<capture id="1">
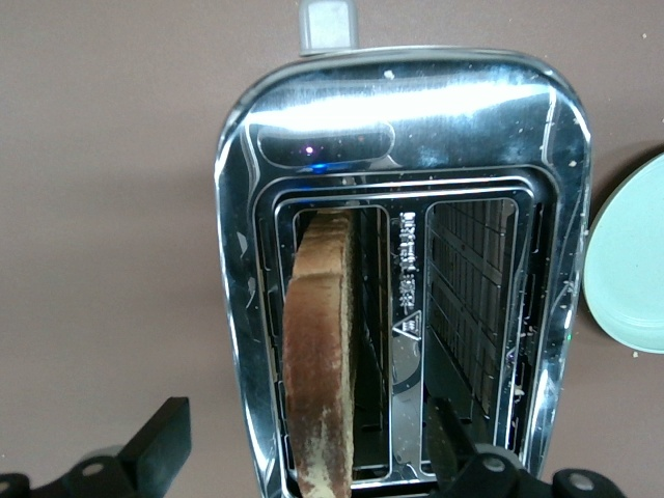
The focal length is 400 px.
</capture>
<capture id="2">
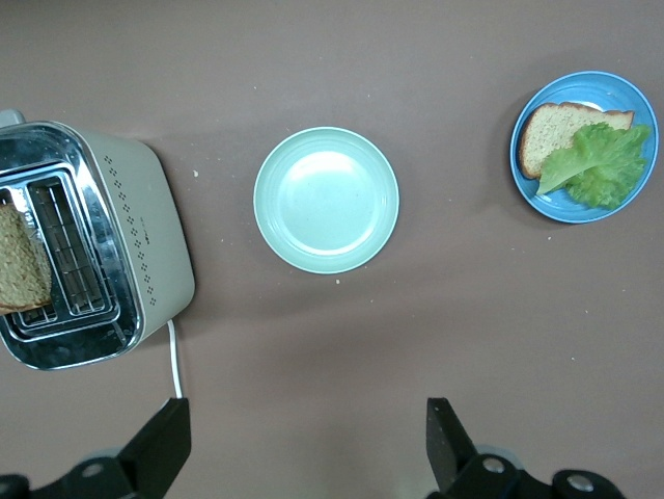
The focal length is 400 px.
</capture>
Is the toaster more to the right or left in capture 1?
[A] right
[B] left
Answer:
A
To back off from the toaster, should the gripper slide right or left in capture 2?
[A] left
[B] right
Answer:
B
